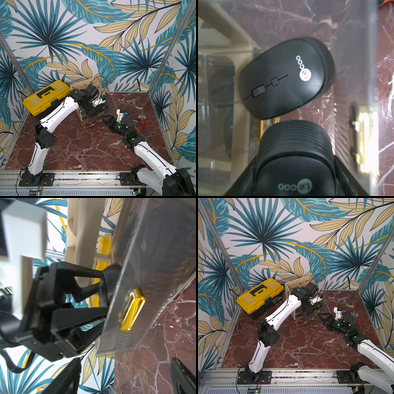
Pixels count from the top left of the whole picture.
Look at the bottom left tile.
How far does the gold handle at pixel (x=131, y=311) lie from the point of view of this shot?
The depth is 10.8 centimeters.
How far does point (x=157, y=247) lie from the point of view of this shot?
The depth is 7.9 centimeters.
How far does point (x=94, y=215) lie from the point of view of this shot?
The depth is 15.7 centimeters.
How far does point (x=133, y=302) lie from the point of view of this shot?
The depth is 10.3 centimeters.
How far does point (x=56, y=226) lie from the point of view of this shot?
The depth is 64.7 centimeters.
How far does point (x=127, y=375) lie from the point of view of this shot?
The depth is 51.8 centimeters.
